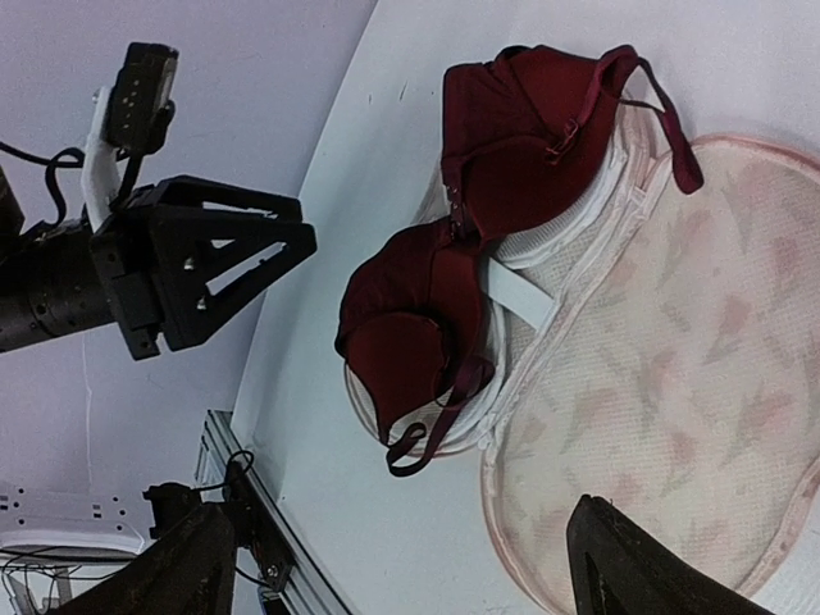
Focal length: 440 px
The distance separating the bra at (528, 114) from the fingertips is 27 cm.
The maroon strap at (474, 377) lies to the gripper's right.
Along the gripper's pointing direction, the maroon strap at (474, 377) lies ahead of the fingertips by 17 cm.
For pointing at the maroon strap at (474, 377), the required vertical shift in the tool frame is down.
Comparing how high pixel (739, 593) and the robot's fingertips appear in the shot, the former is lower.
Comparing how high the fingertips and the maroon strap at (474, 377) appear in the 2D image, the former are lower.
